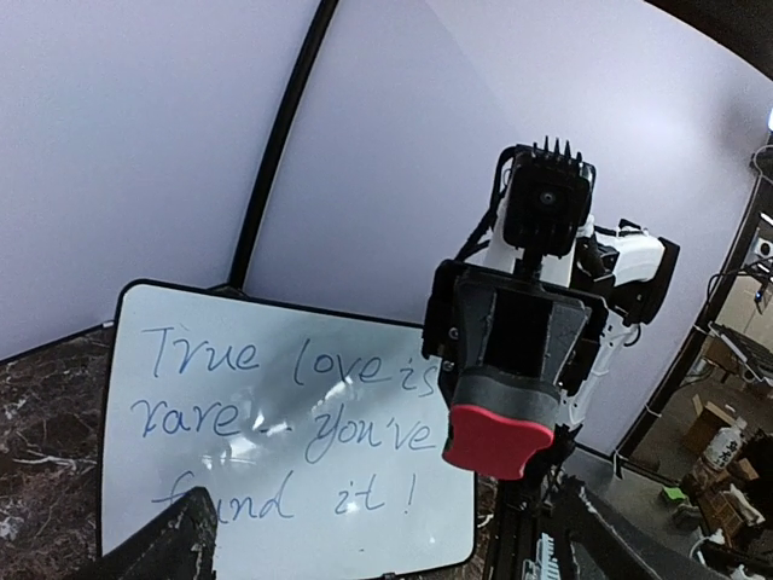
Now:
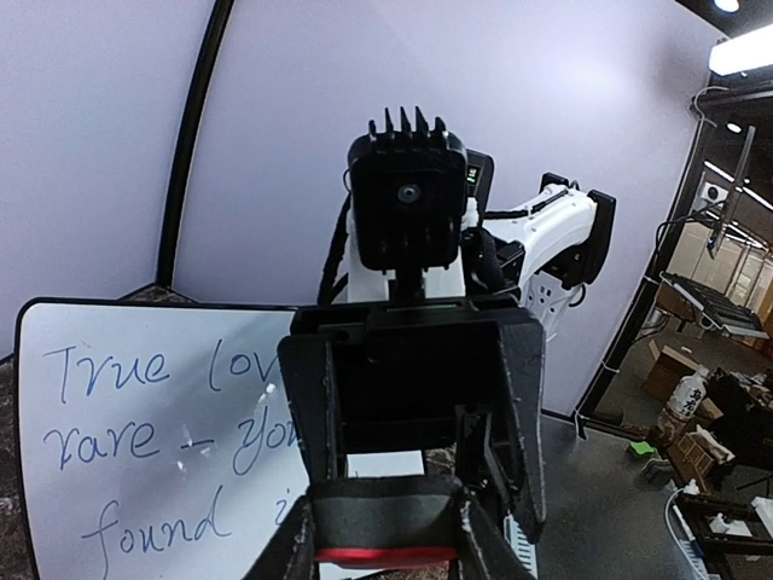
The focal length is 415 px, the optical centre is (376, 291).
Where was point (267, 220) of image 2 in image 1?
[344, 237]
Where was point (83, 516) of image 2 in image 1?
[157, 482]
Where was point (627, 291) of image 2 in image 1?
[676, 338]
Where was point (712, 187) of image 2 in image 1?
[764, 243]
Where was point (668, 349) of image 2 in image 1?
[711, 405]
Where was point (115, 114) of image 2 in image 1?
[211, 120]
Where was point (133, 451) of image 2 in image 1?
[215, 429]
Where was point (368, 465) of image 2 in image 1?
[426, 470]
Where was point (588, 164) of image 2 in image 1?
[654, 211]
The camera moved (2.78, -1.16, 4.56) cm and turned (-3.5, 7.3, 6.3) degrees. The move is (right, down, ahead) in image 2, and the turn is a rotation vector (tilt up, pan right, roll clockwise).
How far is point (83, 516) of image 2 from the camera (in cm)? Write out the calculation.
In image 1: (157, 482)
Lens distortion: too large to triangulate
Depth: about 25.1 cm
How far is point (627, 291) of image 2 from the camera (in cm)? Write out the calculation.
In image 1: (676, 338)
Lens distortion: too large to triangulate
Depth: about 72.6 cm
